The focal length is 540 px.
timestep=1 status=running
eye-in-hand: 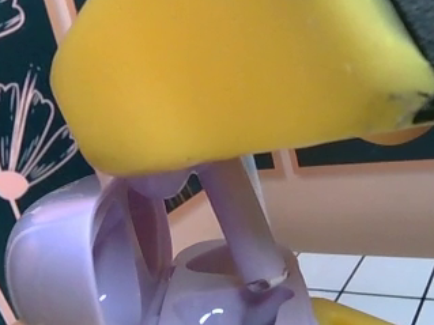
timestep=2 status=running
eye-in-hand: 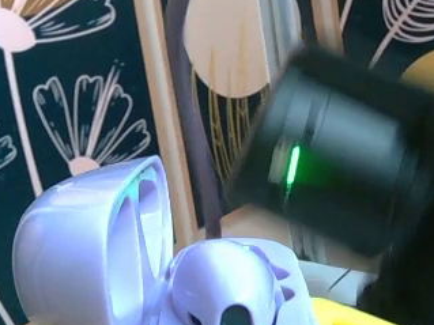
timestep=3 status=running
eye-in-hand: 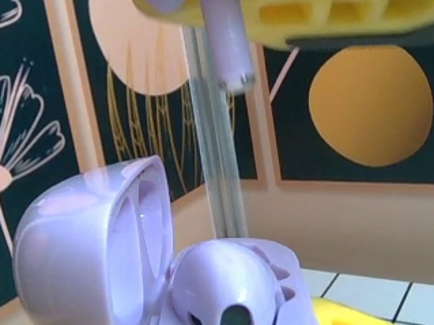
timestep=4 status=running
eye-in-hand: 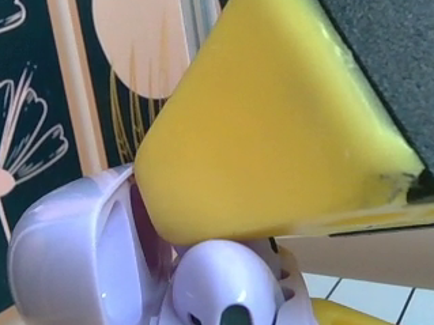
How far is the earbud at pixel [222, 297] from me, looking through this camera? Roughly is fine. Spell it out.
six centimetres
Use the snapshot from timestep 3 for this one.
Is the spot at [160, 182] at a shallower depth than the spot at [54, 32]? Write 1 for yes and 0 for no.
1
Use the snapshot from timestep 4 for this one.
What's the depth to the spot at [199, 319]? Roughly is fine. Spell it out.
six centimetres
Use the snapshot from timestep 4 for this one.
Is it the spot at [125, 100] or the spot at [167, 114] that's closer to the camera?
the spot at [167, 114]
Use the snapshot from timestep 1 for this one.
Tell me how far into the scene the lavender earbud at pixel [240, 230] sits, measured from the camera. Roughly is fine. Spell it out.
eight centimetres
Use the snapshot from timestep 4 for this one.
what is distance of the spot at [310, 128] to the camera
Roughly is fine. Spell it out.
six centimetres
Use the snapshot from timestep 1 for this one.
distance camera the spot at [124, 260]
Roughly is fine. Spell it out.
seven centimetres
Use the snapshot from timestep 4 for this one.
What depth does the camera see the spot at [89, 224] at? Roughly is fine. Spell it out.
six centimetres
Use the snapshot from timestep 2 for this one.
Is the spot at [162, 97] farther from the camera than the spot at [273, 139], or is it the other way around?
the spot at [162, 97]
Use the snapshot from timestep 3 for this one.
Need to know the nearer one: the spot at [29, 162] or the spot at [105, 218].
the spot at [105, 218]
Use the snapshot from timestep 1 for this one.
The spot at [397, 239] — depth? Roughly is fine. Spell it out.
seventy-nine centimetres
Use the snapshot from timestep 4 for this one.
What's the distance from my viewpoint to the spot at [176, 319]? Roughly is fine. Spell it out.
seven centimetres
